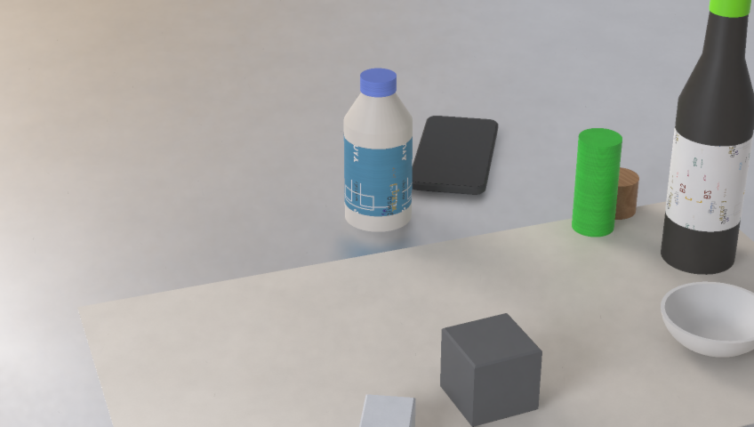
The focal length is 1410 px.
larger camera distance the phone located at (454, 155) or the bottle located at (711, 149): The phone
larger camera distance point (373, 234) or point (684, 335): Point (373, 234)
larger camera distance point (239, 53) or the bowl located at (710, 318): Point (239, 53)
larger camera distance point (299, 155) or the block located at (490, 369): Point (299, 155)
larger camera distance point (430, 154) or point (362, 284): Point (430, 154)
